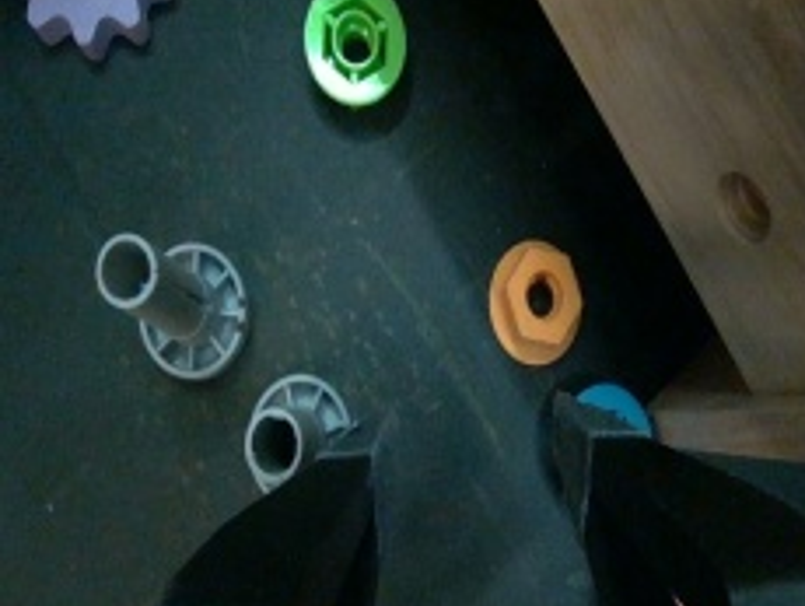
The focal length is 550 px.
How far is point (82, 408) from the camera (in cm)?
17.5
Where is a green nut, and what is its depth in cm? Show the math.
Pixel: (355, 43)
Endpoints: (306, 42), (404, 42)
Size in pixels = 404 - 306 = 98 px
Physical size: about 3.3 cm
Depth = focal length * physical size / size in pixels = 550 * 3.3 / 98 = 18.5 cm
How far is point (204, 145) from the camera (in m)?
0.19
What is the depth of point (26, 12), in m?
0.18
